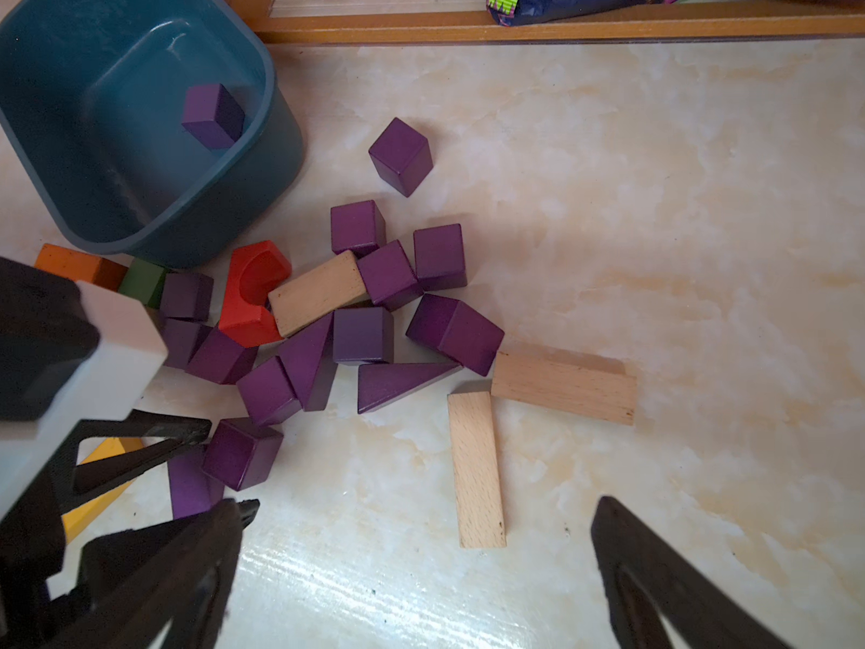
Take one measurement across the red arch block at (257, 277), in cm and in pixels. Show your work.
Actual size ≈ 6.4 cm
Edges: (248, 346), (262, 241)
Size in pixels = √((262 − 248)² + (346 − 241)²) = 106 px
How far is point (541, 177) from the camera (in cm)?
24.5
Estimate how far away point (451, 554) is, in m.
0.206
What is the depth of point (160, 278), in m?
0.265
